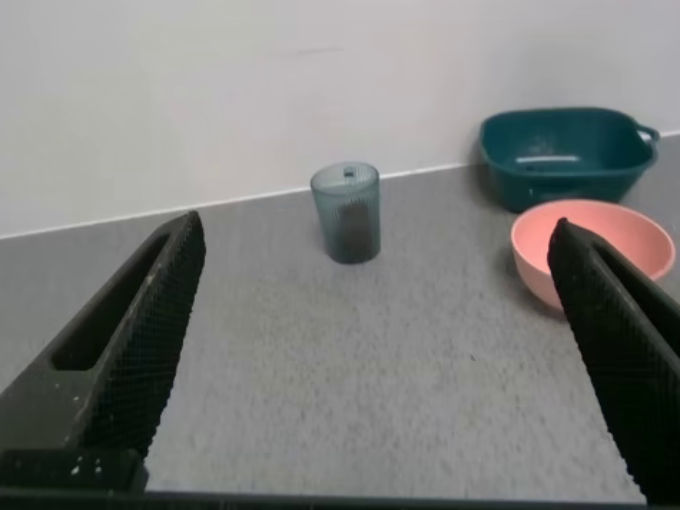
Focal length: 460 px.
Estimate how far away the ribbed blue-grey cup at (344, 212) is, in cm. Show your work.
Real size ≈ 12.8 cm
Edge pixels: (344, 164), (346, 262)
Size in the image = √((346 − 344)² + (262 − 164)²) = 98 px
Depth = focal length × real size / size in the image = 460 × 12.8 / 98 = 60.1 cm
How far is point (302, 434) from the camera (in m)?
0.41
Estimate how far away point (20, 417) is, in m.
0.07
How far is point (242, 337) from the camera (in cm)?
52.3
